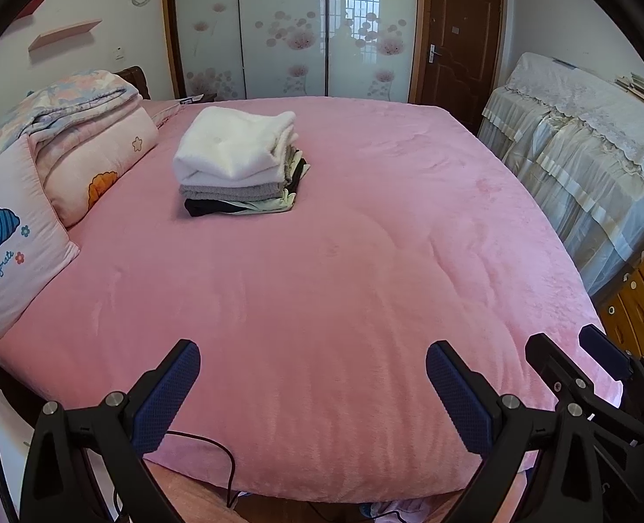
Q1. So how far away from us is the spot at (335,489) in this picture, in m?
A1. 0.25 m

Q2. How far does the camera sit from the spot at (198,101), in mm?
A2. 1711 mm

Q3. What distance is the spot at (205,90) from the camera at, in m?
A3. 1.95 m

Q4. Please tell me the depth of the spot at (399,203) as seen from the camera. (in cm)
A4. 62 cm

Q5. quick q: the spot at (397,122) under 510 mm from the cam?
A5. no

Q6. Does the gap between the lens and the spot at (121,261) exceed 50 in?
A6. no

